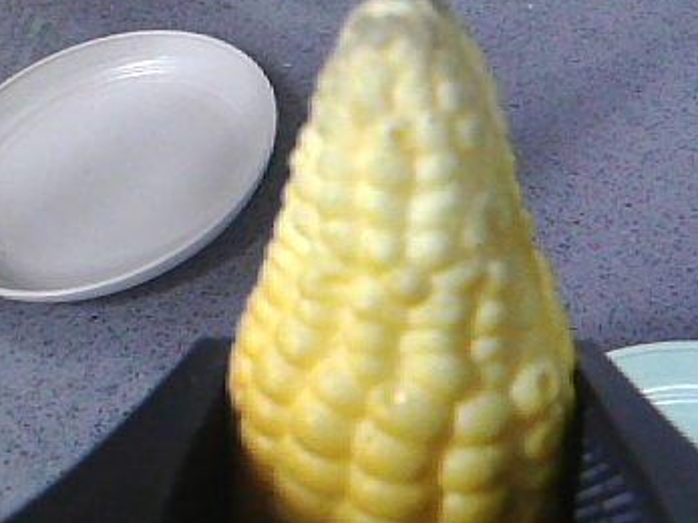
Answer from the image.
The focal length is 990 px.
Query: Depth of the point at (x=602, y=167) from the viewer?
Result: Depth: 50.5 centimetres.
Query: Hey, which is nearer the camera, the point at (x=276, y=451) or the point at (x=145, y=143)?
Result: The point at (x=276, y=451) sits closer.
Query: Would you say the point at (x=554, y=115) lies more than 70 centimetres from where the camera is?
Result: no
